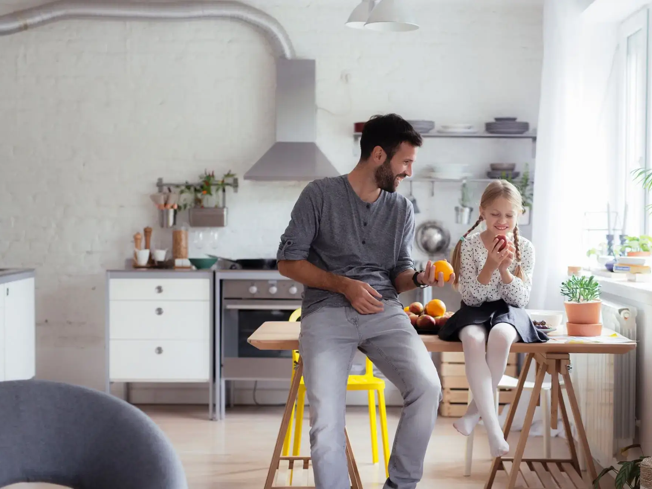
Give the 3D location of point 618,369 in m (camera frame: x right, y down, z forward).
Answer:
(1.25, 0.53, 3.18)

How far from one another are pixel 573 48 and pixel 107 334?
3.22m

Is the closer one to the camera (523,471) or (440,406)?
(523,471)

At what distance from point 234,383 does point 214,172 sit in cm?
146

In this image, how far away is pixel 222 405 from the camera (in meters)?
4.62

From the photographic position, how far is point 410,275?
9.16ft

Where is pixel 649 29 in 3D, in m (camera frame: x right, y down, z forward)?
(1.71, -1.14, 3.95)

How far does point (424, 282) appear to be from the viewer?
266 cm

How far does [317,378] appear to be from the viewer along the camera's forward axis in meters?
2.47

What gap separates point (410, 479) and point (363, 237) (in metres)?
0.88

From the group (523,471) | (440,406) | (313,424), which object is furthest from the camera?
(440,406)

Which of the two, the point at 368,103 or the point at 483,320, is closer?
the point at 483,320

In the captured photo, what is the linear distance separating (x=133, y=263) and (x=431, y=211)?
81.4 inches

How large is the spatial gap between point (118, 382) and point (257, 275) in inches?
53.5

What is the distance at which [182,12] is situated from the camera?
494 centimetres

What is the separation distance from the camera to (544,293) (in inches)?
162

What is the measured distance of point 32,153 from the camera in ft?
16.9

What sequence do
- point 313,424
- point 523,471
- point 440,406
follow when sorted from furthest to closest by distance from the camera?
point 440,406 → point 523,471 → point 313,424

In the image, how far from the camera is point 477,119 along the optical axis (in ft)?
17.0

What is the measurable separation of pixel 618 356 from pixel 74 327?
3654mm

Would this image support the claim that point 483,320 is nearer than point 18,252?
Yes

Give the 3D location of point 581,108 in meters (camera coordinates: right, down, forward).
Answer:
(1.43, -0.76, 4.16)

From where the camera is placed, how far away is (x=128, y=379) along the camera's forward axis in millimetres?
4640
